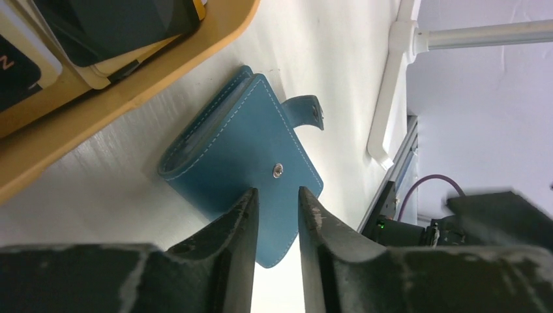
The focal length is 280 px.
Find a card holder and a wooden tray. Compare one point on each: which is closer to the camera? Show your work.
Card holder: at (237, 151), depth ≈ 13.8 cm
Wooden tray: at (37, 145), depth ≈ 6.8 cm
Comparison: 6.8 < 13.8
Closer to the camera: wooden tray
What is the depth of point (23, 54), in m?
0.07
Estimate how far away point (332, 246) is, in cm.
7.4
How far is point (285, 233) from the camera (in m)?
0.18
